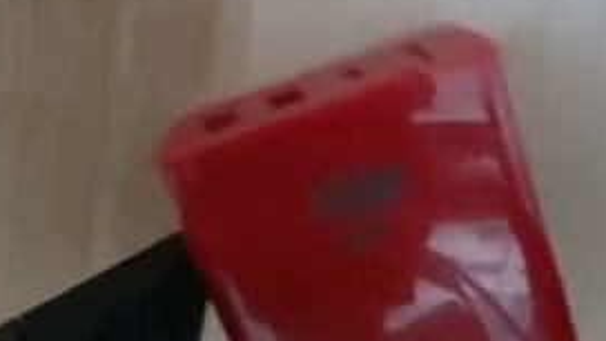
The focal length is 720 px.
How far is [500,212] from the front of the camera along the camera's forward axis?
91 millimetres

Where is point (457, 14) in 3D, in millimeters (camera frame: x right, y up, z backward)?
(25, 25, -112)

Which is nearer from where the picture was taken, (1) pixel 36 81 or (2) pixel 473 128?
(2) pixel 473 128

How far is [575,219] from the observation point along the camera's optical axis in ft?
0.402

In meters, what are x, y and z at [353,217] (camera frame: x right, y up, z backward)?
(0.006, -0.006, -0.090)

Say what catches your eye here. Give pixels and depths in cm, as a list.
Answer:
- red block (377, 270): 9.2 cm

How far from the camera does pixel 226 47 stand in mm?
112

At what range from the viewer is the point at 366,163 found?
8.8 cm

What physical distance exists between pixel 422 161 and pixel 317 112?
0.014 meters

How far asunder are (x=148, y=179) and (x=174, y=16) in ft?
0.085

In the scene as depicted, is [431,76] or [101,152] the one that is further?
[101,152]

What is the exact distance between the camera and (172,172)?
0.088 meters

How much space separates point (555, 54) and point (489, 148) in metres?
0.036

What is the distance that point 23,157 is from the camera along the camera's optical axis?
0.377ft

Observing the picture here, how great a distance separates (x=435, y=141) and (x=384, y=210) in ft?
0.035

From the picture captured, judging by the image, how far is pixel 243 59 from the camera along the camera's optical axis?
11.2 cm

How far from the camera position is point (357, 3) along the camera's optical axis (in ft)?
0.363

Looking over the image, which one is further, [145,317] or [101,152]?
[101,152]
